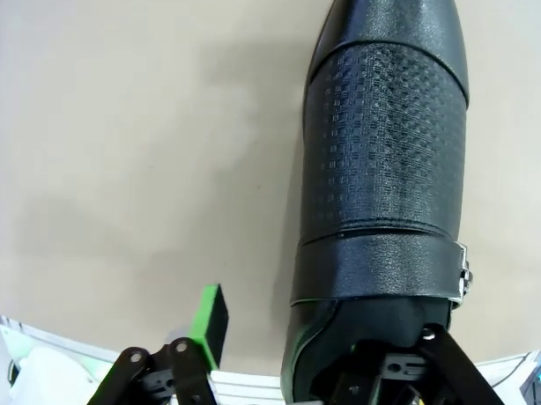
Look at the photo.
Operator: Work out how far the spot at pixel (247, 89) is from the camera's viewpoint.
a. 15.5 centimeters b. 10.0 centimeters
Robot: a
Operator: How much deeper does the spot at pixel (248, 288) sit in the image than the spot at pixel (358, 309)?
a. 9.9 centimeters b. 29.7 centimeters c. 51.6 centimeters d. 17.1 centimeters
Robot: a
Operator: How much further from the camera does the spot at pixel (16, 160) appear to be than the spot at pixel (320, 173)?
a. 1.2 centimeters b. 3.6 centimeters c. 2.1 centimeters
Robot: b
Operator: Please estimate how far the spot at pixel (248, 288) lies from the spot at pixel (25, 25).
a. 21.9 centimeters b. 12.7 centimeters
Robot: a
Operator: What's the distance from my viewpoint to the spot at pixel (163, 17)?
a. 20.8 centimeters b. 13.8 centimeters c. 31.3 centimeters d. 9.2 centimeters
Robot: b
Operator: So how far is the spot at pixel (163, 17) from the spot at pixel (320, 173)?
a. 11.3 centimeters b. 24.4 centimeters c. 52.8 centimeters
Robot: a
